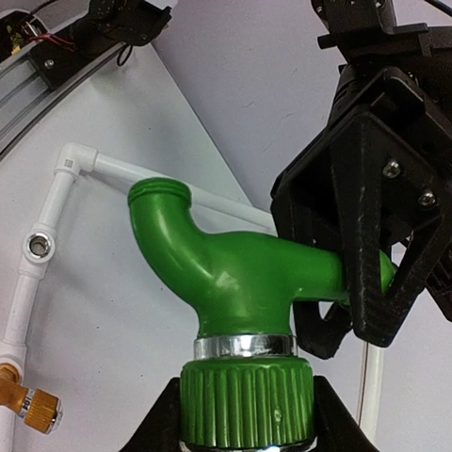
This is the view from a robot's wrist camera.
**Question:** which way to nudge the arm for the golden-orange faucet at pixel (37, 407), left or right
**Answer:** left

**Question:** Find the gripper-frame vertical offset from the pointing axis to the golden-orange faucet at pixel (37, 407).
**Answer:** down: 13.9 centimetres

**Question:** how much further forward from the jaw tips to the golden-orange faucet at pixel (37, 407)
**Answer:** 5.4 centimetres

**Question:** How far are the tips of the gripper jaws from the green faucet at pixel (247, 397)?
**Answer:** 3.1 centimetres

